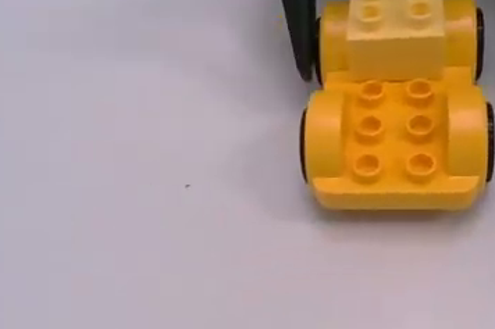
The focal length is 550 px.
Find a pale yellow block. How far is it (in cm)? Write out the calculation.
Pixel: (396, 11)
Endpoints: (348, 25), (445, 25)
Size in the image = 445 − 348 = 97 px
True size ≈ 3.2 cm
Depth = focal length × true size / size in the image = 550 × 3.2 / 97 = 18.1 cm
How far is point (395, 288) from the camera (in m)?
0.168
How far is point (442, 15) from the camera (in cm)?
17.7
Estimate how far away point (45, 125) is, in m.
0.229
